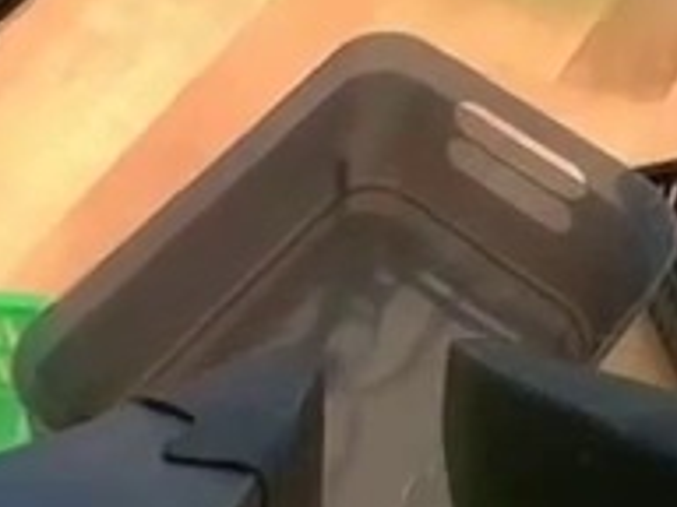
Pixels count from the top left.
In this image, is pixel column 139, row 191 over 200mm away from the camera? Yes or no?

Yes.

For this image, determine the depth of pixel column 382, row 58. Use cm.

Roughly 45.4cm.

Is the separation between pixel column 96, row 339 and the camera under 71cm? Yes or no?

Yes.

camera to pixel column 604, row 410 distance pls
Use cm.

Roughly 7.2cm.

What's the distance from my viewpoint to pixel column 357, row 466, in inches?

Roughly 17.6in.

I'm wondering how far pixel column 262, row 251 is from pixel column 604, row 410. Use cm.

Roughly 40.7cm.

